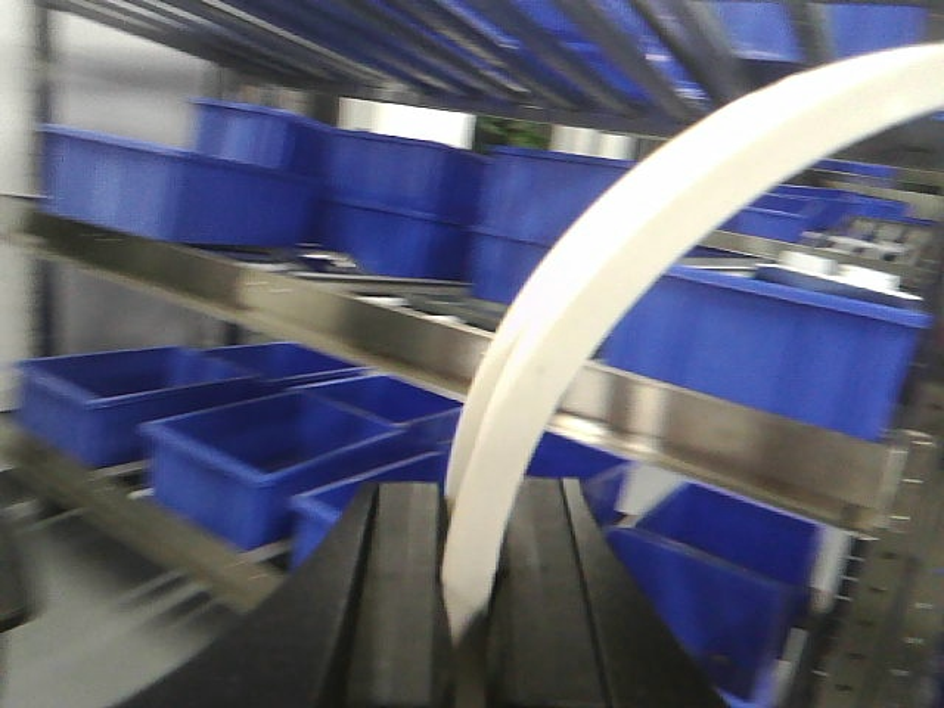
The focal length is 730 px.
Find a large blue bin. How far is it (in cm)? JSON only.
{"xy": [139, 188], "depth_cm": 141.9}
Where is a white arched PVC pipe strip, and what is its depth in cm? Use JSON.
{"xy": [761, 139], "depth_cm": 8.3}
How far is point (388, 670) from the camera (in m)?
0.074
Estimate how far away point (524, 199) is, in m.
1.320
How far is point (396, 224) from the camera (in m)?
1.490
